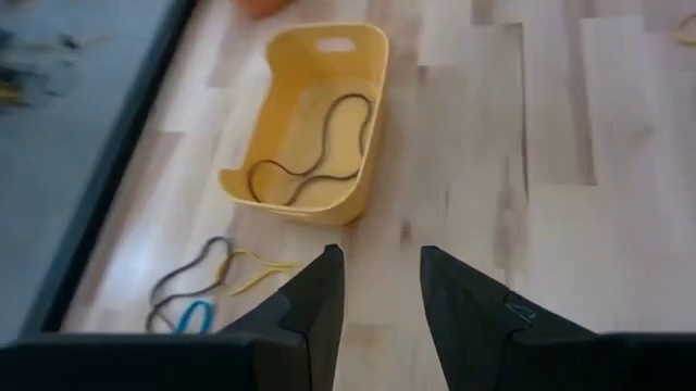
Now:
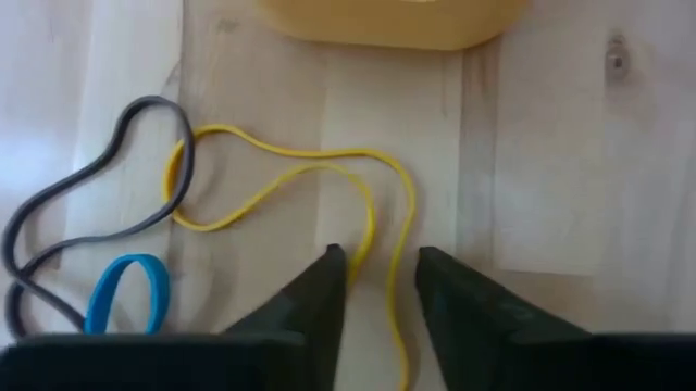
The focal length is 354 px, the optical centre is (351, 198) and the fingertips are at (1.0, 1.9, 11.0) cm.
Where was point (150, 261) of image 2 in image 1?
[206, 304]
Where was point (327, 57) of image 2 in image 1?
[290, 226]
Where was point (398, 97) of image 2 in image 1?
[315, 243]
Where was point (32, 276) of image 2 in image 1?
[158, 308]
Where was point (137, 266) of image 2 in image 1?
[199, 307]
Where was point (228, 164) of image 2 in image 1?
[244, 266]
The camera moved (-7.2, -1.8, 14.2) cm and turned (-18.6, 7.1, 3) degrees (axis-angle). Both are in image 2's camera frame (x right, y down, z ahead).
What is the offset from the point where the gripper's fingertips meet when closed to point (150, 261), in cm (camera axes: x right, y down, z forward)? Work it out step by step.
Same point in image 1: (206, 304)
Lens distortion: small
With the camera's turn undone = (206, 304) rotated by (18.6, -7.1, -3) degrees = (163, 197)
Disparity in y = 197 - 261 = -64 px
Pixels from centre = 197 - 198 = -1 px
Depth = (focal length * move down - pixels from centre * move ahead) / disparity = (354 * (-1.8) - (-1) * 14.2) / (-64) = (-637.2 - (-14.2)) / (-64) = -623 / (-64) = 9.7 cm
Right of the camera = (x - centre x) * depth / focal length = (150 - 351) * 9.7 / 354 = -5.5 cm
Down from the camera = (y - centre y) * depth / focal length = (261 - 198) * 9.7 / 354 = 1.7 cm
Offset = (right, down, depth) - fingertips = (-5.5, 1.7, 9.7) - (1.0, 1.9, 11.0) = (-6.5, -0.2, -1.3) cm
Between the fingers? no
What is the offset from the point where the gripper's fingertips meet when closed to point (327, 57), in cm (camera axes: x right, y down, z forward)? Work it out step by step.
Same point in image 1: (290, 226)
Lens distortion: small
With the camera's turn undone = (290, 226) rotated by (18.6, -7.1, -3) degrees = (239, 113)
Disparity in x = 239 - 327 = -88 px
Pixels from centre = 239 - 351 = -112 px
Depth = (focal length * move right - pixels from centre * move ahead) / disparity = (354 * (-7.2) - (-112) * 14.2) / (-88) = (-2548.8 - (-1590.4)) / (-88) = -958.4 / (-88) = 10.9 cm
Right of the camera = (x - centre x) * depth / focal length = (327 - 351) * 10.9 / 354 = -0.7 cm
Down from the camera = (y - centre y) * depth / focal length = (57 - 198) * 10.9 / 354 = -4.3 cm
Offset = (right, down, depth) - fingertips = (-0.7, -4.3, 10.9) - (1.0, 1.9, 11.0) = (-1.7, -6.2, -0.1) cm
Between the fingers? no
